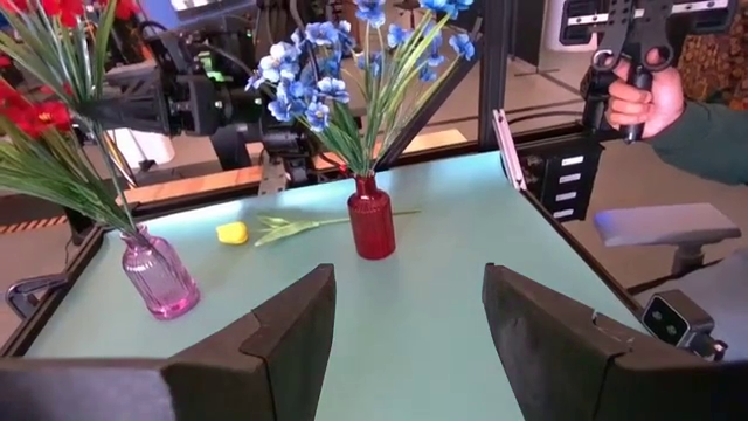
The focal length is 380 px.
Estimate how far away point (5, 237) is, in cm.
232.0
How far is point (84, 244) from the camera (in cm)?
62.7
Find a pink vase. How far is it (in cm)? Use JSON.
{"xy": [157, 273], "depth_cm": 46.3}
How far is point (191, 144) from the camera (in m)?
3.081
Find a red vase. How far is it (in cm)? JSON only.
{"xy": [369, 205], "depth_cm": 50.0}
